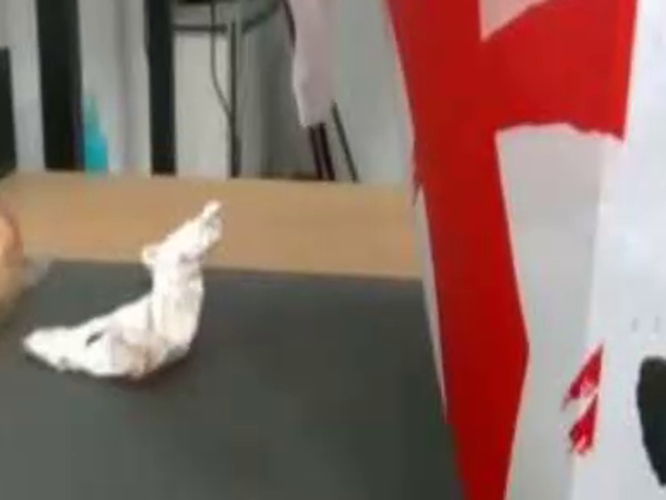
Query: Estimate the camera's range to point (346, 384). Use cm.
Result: Approximately 45 cm.
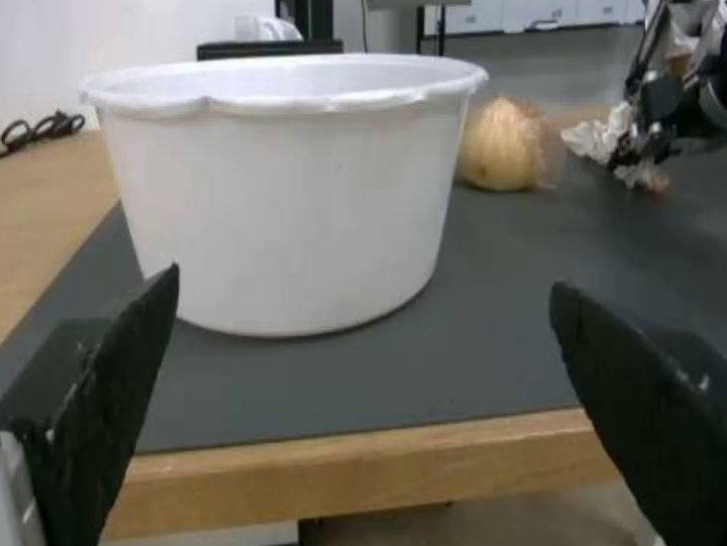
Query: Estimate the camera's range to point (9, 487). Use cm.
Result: Approximately 6 cm.
